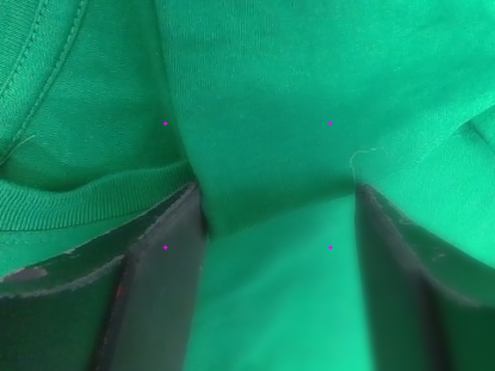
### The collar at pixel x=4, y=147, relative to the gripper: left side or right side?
Left.

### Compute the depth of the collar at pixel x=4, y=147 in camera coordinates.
Roughly 127mm.

